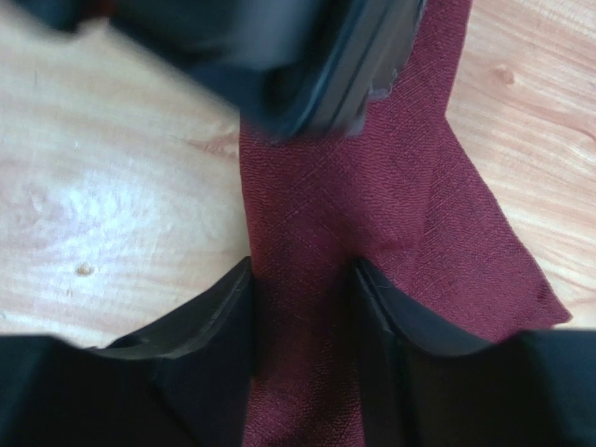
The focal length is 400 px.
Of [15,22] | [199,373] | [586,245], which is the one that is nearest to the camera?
[199,373]

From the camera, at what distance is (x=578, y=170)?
16.7 cm

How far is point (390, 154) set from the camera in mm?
143

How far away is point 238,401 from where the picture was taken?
103mm

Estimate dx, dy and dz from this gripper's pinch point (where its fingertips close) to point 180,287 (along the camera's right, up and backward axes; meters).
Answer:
(-0.046, -0.007, -0.001)

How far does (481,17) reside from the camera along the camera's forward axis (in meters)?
0.15

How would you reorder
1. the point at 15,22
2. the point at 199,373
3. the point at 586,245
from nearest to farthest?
the point at 199,373
the point at 15,22
the point at 586,245

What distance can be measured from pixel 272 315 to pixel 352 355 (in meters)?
0.03

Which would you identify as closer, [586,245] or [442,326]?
[442,326]

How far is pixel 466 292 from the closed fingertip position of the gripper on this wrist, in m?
0.07

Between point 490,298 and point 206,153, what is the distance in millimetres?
129

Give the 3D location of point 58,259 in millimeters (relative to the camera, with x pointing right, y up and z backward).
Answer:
(-85, -13, -143)

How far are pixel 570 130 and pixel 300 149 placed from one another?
0.12 m

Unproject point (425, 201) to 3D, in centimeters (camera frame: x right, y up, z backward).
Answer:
(4.9, 0.8, -15.2)

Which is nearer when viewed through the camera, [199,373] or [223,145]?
[199,373]

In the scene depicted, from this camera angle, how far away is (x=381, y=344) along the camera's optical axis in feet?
0.26

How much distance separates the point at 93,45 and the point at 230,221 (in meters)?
0.07

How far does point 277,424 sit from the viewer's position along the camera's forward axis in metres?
0.14

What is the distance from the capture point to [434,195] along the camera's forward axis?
155 mm

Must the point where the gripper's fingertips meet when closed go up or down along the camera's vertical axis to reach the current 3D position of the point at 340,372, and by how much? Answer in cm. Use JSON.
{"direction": "down", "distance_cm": 3.8}

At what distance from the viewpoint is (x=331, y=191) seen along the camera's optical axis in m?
0.14

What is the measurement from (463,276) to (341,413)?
73 millimetres

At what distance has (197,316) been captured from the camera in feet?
0.30

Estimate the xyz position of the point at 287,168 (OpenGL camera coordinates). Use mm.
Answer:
(-4, 19, -135)

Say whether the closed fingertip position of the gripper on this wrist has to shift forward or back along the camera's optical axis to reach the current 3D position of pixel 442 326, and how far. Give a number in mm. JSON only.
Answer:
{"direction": "back", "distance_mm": 67}
